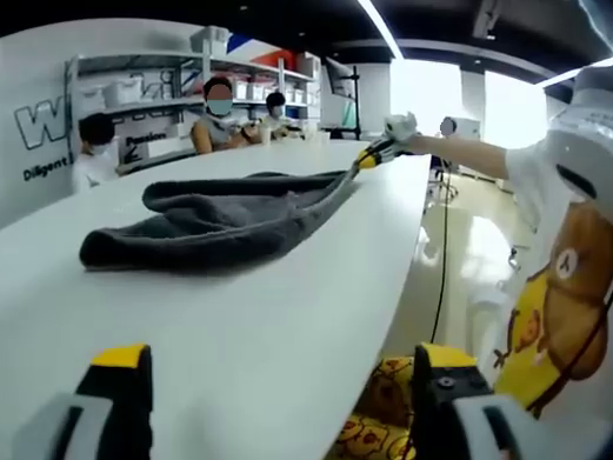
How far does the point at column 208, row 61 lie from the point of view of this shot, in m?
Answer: ~2.454 m
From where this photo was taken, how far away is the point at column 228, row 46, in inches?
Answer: ~136.9 in
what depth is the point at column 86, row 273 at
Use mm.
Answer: ~232 mm
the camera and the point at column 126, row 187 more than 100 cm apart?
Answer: no
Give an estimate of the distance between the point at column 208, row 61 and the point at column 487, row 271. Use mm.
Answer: ~3824 mm
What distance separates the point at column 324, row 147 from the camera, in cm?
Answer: ~141.4 cm
